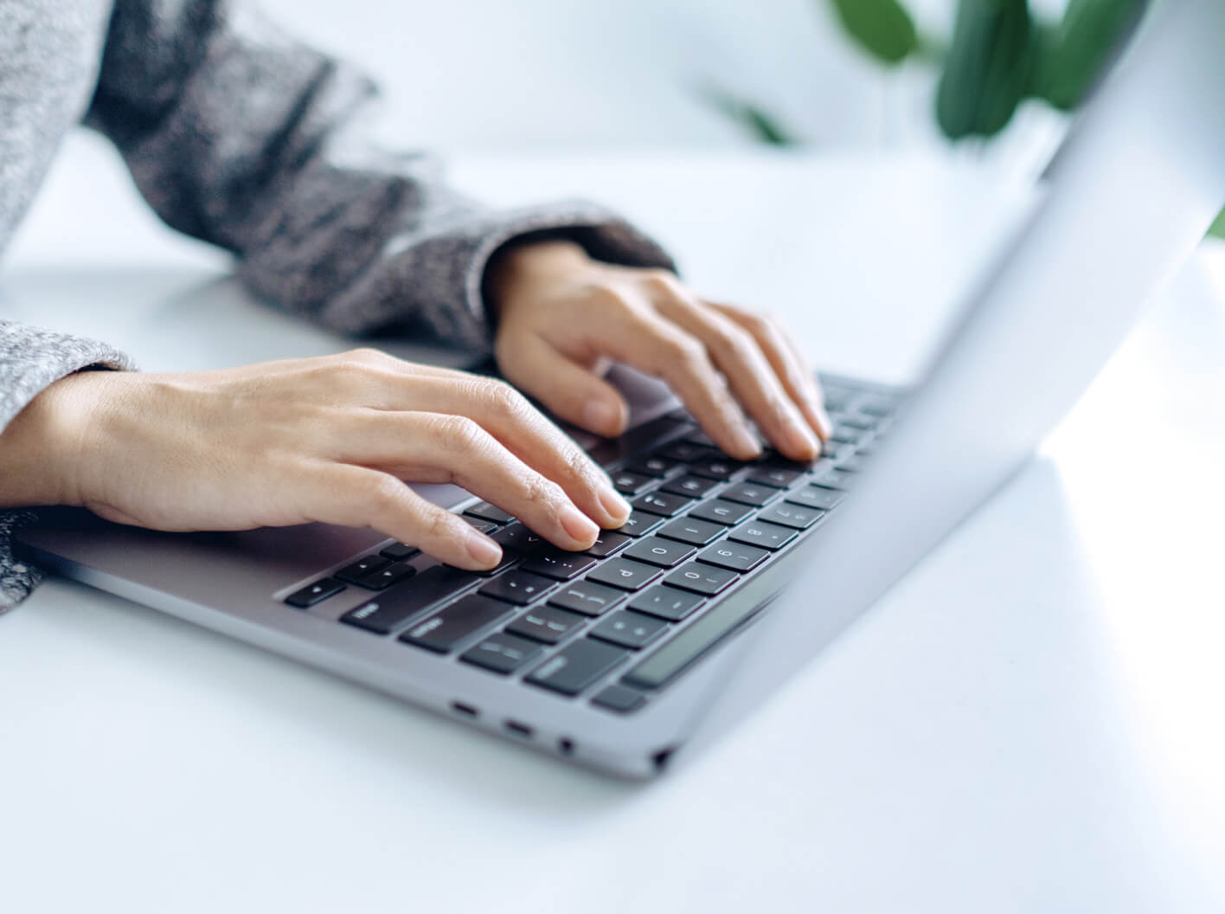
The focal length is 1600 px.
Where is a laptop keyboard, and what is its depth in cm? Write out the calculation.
Pixel: (627, 569)
Edge pixels: (289, 604), (897, 403)
Apparent size = √((897 − 289)² + (604 − 403)²) = 640 px
Actual size ≈ 20.0 cm
Depth = focal length × actual size ÷ apparent size = 1600 × 20.0 ÷ 640 = 50.0 cm
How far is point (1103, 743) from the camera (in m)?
0.454
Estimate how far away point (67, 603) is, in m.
0.498
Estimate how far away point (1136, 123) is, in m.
0.422
